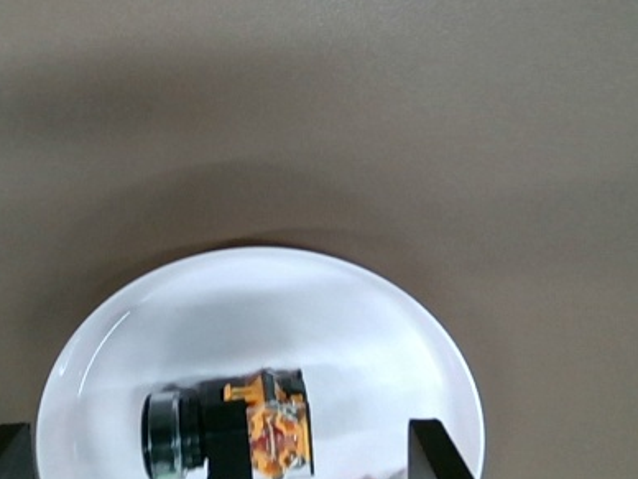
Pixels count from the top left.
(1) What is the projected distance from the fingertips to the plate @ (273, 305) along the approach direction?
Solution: 4.1 inches.
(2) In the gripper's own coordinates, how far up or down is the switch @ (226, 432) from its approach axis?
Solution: 1.6 inches down relative to the gripper axis.
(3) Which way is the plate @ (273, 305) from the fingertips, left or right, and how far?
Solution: It's 0.7 inches to the right.
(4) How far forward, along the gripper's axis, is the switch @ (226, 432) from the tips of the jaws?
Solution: Still 3.2 inches.
